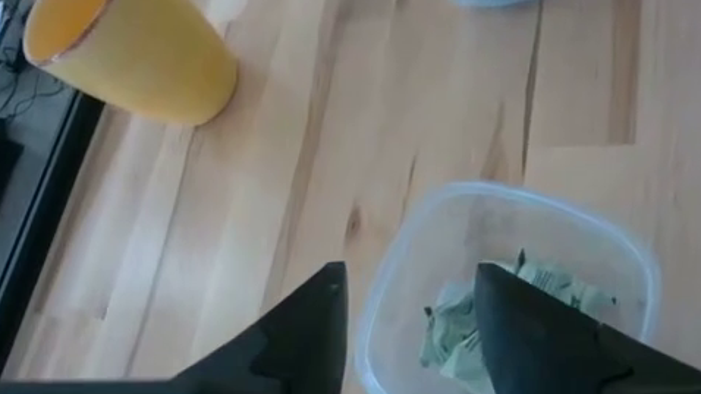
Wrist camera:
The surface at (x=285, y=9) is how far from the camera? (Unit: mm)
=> 336
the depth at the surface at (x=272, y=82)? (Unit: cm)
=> 31.8
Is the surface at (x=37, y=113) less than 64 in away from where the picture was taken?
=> No
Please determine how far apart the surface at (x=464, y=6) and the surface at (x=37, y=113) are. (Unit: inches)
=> 112.8
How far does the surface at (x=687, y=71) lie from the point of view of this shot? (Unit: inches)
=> 7.5
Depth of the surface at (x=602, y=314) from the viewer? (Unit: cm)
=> 17.1
